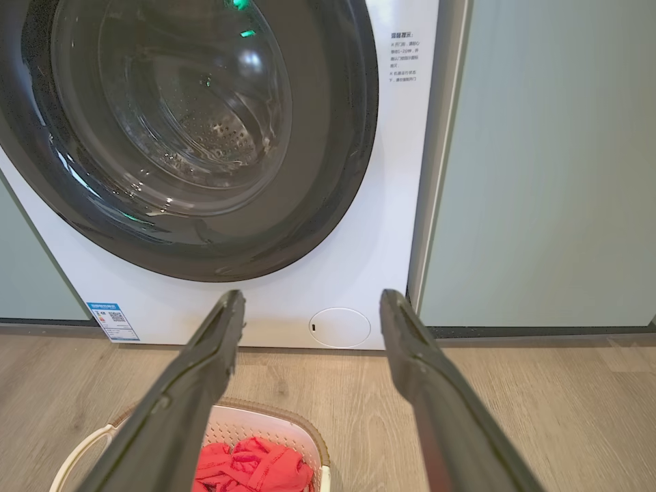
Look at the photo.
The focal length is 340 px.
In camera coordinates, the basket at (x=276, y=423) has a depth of 444 millimetres.
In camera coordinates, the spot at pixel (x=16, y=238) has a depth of 545 millimetres.
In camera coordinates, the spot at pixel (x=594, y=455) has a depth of 515 millimetres.
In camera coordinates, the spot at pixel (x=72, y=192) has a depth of 458 millimetres.
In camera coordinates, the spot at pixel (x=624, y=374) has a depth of 624 millimetres.
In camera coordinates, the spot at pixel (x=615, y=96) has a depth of 398 millimetres.
